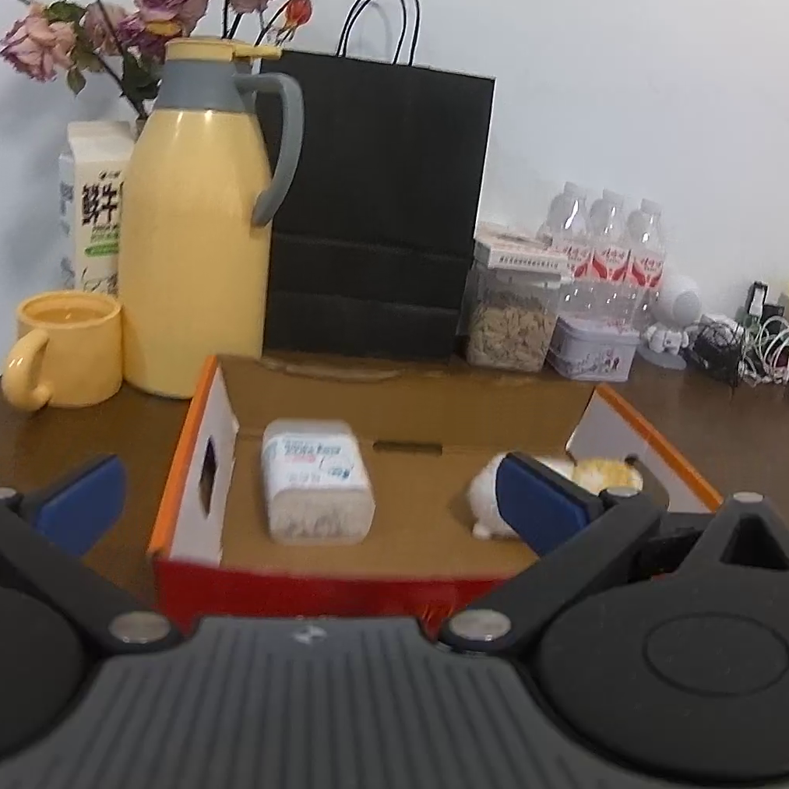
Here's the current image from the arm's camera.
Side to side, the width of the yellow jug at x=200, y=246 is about 13 cm.
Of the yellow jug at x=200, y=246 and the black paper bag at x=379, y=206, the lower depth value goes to the yellow jug.
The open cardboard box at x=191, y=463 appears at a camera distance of 31 cm.
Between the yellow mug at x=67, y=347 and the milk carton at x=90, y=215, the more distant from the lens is the milk carton.
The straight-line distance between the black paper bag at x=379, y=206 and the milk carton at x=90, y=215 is 30 cm.
